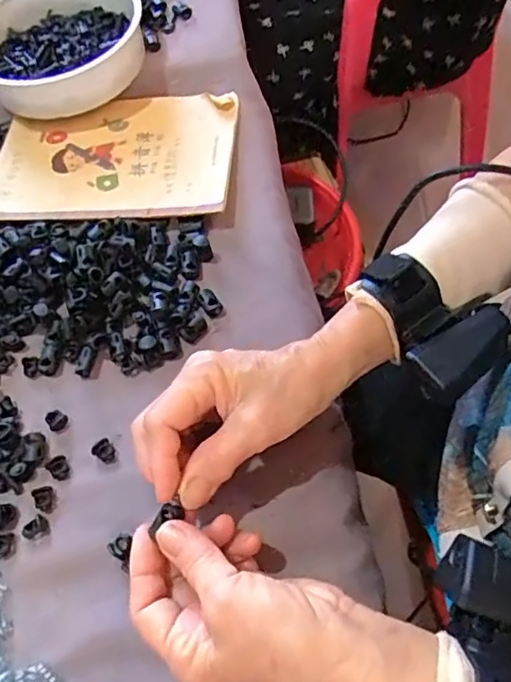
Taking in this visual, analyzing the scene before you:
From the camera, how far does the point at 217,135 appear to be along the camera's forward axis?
1.582ft

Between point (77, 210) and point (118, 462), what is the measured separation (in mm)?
214

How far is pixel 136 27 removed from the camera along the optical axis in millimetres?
498

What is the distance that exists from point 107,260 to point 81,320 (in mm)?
49

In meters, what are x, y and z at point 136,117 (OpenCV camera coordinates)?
(-0.108, -0.203, 0.506)

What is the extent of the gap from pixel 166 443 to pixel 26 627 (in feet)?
0.452

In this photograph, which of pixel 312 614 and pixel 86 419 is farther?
pixel 86 419

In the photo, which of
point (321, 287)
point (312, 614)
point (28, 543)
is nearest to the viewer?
point (312, 614)

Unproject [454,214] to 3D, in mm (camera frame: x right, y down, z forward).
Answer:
(126, -80, 353)

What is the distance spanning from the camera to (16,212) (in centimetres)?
46.0

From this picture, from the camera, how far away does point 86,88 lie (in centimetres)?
48.4

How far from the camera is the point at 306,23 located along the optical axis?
2.384ft

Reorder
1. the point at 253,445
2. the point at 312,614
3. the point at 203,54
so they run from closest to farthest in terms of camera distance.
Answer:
the point at 312,614, the point at 253,445, the point at 203,54

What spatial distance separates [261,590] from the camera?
0.253m

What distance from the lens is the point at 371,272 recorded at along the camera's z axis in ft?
1.105

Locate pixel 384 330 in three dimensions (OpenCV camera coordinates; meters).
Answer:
(0.076, -0.006, 0.334)

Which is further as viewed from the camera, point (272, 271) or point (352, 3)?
point (352, 3)

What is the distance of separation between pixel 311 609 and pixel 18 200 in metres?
0.389

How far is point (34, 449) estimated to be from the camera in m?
0.361

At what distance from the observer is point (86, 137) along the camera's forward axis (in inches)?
19.61

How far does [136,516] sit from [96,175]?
28.7 cm

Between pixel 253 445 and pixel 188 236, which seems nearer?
pixel 253 445

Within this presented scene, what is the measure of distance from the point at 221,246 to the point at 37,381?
0.555ft
